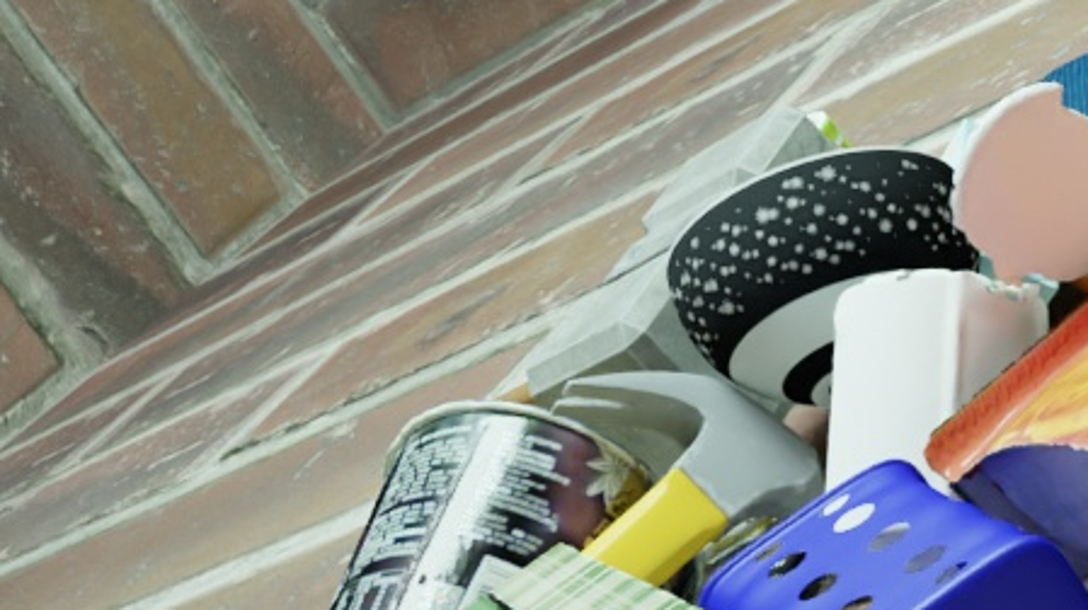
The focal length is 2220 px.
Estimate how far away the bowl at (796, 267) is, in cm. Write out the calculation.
Endpoints: (717, 372), (950, 164)
Physical size ~ 11.8 cm
Apparent size = sqrt((950 - 717)**2 + (372 - 164)**2) = 312 px
Distance = focal length * physical size / apparent size = 2220 * 11.8 / 312 = 84.0 cm
